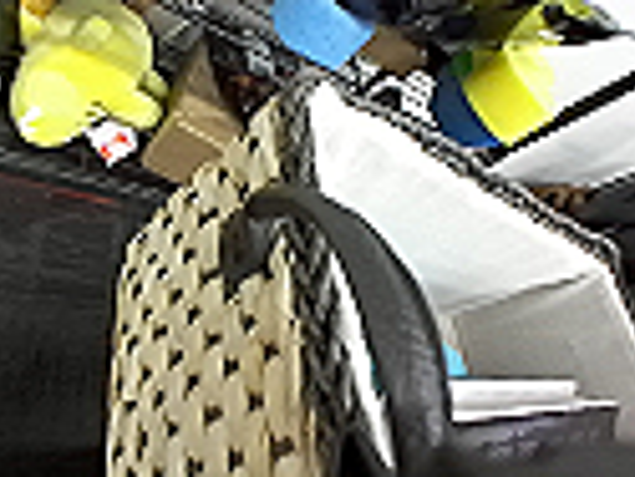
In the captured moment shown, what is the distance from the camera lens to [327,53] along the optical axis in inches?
22.06

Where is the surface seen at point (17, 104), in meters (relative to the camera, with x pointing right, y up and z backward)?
(-0.424, 0.191, -0.621)

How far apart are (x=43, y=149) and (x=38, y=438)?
0.473 m

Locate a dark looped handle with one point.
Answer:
(363, 317)

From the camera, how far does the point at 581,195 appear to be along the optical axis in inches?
66.66

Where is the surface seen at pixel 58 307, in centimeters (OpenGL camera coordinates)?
(-47.5, -12.6, -80.2)

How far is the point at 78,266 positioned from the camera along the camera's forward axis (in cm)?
85.5

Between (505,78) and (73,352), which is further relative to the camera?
(73,352)

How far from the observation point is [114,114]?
71.3 cm

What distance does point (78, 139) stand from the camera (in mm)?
733

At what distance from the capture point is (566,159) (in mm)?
1603

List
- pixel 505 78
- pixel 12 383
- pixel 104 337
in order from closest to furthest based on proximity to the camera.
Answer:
pixel 505 78, pixel 12 383, pixel 104 337

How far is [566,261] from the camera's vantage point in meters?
0.422

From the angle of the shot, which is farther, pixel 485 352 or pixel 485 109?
pixel 485 109

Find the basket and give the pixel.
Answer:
(236,342)

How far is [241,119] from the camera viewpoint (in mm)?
804

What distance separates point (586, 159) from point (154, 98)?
57.19 inches

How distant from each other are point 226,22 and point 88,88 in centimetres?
28.7

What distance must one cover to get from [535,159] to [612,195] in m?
0.359
